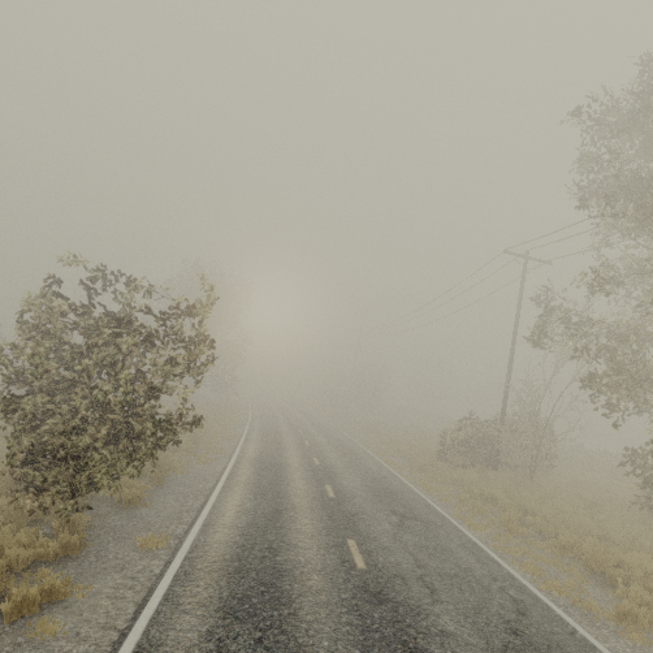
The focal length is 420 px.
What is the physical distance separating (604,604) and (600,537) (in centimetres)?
538

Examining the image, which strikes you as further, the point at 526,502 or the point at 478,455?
the point at 478,455

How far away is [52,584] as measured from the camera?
255 inches

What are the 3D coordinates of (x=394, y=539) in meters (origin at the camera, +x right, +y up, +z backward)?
(1.70, -5.33, -9.83)

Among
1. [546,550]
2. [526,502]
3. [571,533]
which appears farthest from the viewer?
[526,502]

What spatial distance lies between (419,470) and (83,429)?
16.1 meters

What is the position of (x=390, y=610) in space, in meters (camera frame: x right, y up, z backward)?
(1.08, -4.78, -6.52)

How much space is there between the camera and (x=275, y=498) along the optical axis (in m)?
12.2

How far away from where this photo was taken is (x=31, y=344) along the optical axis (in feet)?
26.8

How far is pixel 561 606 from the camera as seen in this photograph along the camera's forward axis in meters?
7.67

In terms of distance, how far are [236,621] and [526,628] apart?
4.78 metres

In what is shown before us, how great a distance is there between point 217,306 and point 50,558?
35.0 metres

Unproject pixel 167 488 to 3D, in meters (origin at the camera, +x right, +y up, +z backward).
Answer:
(-5.05, -5.24, -13.00)

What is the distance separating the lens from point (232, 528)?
962 cm

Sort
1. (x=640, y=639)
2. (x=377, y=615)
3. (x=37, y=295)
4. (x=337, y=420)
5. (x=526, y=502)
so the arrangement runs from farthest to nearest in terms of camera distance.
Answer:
(x=337, y=420) → (x=526, y=502) → (x=37, y=295) → (x=640, y=639) → (x=377, y=615)

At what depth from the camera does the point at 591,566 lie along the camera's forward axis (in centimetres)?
1000

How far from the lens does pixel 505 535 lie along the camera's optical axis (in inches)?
454

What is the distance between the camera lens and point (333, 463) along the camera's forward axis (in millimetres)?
18384

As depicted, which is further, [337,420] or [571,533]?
[337,420]

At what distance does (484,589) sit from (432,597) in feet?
4.47
